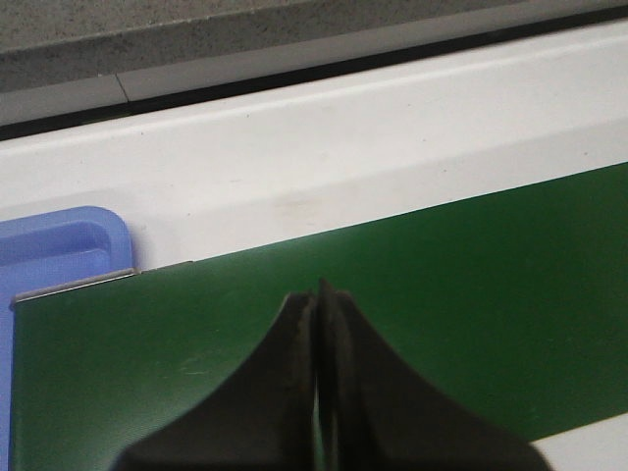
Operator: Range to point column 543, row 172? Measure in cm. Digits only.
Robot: 40
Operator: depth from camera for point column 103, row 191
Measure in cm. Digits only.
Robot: 40
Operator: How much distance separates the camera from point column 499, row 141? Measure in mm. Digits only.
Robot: 420
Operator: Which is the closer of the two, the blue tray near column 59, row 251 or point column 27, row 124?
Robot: blue tray near column 59, row 251
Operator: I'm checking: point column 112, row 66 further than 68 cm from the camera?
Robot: No
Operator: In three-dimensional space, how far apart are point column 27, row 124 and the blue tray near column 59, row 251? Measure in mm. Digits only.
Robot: 145
